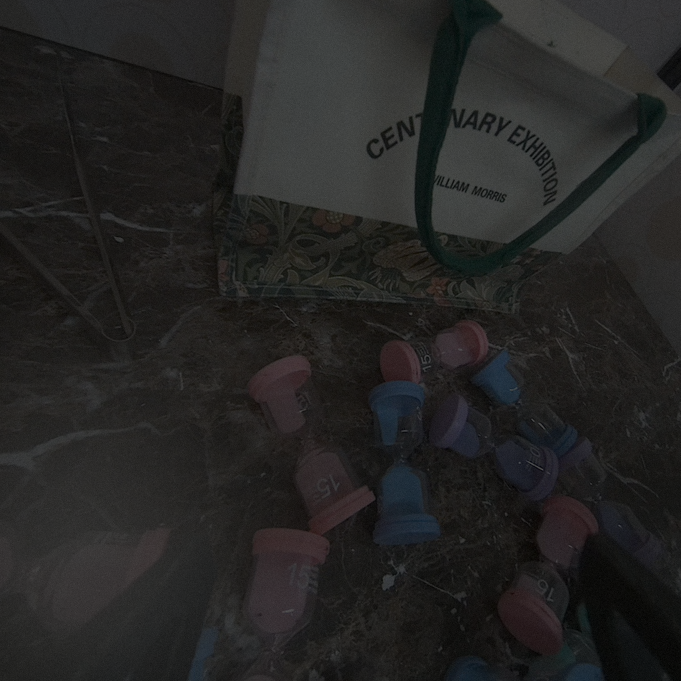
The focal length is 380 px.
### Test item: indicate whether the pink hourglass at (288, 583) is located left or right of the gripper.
left

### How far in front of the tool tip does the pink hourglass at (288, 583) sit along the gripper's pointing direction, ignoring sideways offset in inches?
2

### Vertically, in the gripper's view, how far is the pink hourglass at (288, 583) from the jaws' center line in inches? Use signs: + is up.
-4

